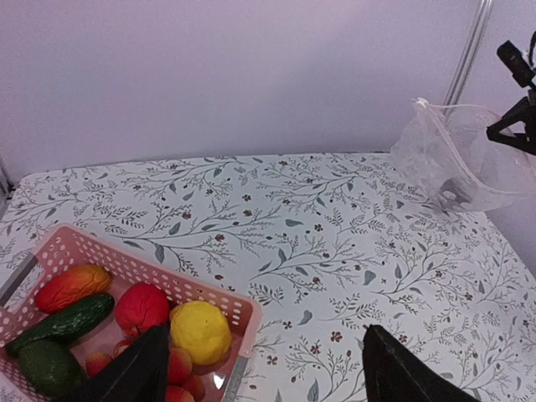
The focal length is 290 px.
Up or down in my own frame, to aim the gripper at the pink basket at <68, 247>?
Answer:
Down
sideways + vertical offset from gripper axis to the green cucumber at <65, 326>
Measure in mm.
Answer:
Left by 240 millimetres / down by 165 millimetres
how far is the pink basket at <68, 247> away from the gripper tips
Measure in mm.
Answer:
~365 millimetres
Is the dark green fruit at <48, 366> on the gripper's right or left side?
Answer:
Left
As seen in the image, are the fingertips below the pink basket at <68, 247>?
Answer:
Yes
